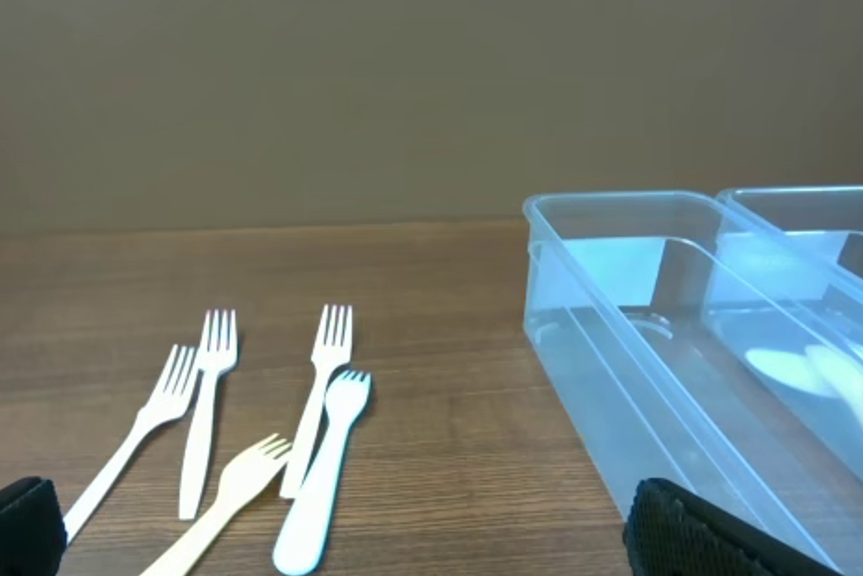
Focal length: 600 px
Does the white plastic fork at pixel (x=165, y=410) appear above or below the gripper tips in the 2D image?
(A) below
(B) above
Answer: B
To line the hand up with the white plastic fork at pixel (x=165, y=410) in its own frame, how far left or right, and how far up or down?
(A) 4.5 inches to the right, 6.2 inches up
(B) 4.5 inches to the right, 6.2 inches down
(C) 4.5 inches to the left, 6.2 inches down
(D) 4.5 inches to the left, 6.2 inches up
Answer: C
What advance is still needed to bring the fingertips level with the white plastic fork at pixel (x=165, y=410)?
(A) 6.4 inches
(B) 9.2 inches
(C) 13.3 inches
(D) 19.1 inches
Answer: B
